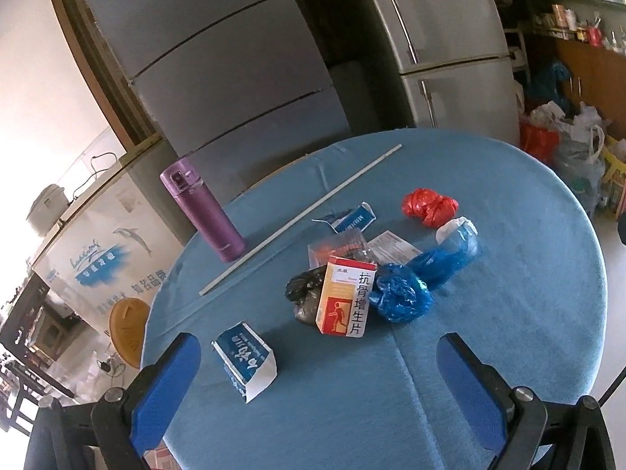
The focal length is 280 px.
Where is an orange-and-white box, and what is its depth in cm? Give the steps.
Position in the image: (344, 300)
Opposite edges: (337, 335), (352, 259)
Apparent size = √((352 − 337)² + (335 − 259)²) = 77 px
True size ≈ 9.0 cm
Depth = focal length × true size / apparent size = 280 × 9.0 / 77 = 32.7 cm
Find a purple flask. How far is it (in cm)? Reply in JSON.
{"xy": [205, 211], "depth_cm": 48.7}
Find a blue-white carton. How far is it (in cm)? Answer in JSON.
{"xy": [245, 361], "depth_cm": 32.3}
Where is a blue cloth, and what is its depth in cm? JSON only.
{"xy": [498, 352], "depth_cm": 23.9}
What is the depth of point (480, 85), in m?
0.76
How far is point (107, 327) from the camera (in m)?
1.35
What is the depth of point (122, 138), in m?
1.28
